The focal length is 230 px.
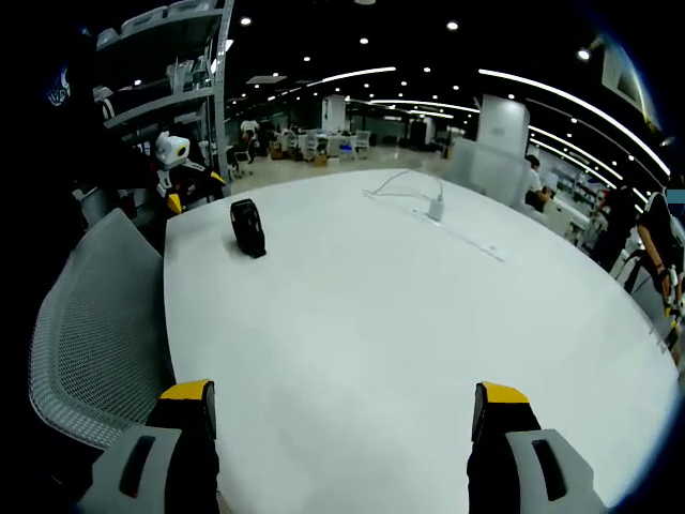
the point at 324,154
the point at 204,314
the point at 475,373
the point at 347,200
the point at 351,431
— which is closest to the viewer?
the point at 351,431

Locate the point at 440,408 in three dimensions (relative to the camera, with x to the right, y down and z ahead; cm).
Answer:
(8.9, 12.8, 17.3)

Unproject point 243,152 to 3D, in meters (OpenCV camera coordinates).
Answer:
(-2.258, -2.642, 4.133)

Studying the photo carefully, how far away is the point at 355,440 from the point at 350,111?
616.6 centimetres

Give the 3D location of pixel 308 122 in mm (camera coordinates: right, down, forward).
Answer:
(-940, -3791, 4787)

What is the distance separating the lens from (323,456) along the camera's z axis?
14.0cm

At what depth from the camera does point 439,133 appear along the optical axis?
437.7 centimetres

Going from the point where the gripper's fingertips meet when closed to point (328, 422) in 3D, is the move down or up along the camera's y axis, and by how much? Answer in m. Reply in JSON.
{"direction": "down", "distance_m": 0.068}

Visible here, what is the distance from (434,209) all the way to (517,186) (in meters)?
0.714

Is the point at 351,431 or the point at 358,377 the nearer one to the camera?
the point at 351,431

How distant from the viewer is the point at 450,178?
41.59 inches

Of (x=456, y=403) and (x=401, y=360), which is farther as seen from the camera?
(x=401, y=360)

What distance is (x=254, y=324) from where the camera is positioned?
0.809 ft

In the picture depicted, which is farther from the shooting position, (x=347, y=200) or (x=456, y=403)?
(x=347, y=200)

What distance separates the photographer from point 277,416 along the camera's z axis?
0.166 metres

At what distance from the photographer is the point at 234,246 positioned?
37.6 cm

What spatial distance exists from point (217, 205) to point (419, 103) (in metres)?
5.889

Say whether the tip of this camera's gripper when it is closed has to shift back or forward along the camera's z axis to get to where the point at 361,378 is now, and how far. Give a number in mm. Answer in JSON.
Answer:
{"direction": "forward", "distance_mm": 76}

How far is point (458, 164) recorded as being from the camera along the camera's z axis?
3.309 ft

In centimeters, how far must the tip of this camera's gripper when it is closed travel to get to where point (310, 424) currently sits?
8.6

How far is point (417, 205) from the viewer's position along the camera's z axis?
546 mm

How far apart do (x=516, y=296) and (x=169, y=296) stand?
21.67 inches

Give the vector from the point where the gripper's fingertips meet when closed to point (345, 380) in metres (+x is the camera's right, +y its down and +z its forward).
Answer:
(-0.005, 0.041, 0.074)

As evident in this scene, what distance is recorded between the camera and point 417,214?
0.499m

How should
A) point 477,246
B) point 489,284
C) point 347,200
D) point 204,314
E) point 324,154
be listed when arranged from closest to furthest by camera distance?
point 204,314
point 489,284
point 477,246
point 347,200
point 324,154

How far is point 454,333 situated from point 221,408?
266 millimetres

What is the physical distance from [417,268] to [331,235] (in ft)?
0.545
